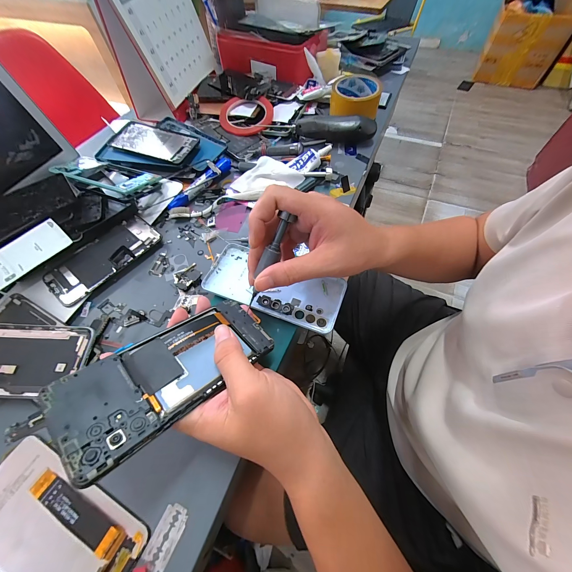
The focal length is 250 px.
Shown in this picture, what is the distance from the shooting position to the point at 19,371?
0.845ft

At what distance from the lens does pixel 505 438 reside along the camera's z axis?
0.191 meters

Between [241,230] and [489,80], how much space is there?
2661 mm

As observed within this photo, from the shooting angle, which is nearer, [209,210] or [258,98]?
[209,210]

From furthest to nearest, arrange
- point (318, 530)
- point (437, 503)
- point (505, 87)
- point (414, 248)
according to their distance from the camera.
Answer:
point (505, 87), point (437, 503), point (414, 248), point (318, 530)

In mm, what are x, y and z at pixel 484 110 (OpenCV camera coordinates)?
(1417, -1252, 1767)

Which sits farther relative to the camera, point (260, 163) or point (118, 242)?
point (260, 163)

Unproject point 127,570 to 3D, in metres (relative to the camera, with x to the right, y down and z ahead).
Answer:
(-0.124, 0.223, 0.195)

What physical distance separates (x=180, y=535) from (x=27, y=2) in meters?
2.578

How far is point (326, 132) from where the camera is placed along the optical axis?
447 mm

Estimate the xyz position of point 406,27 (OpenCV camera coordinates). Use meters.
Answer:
(0.870, -1.869, 1.794)

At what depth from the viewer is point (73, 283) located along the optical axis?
320mm

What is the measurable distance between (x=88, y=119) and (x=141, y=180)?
958 mm

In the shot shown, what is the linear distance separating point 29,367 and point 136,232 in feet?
0.646

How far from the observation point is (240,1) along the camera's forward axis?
0.596m

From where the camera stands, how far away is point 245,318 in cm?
25.2

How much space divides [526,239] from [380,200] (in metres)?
1.233

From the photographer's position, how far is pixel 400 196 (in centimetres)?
141.3

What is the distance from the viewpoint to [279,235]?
0.229 metres

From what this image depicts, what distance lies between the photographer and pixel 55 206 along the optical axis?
0.347 metres

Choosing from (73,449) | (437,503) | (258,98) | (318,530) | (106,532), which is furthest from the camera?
(258,98)

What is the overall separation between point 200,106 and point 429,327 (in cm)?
64.0

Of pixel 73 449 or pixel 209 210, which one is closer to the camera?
pixel 73 449
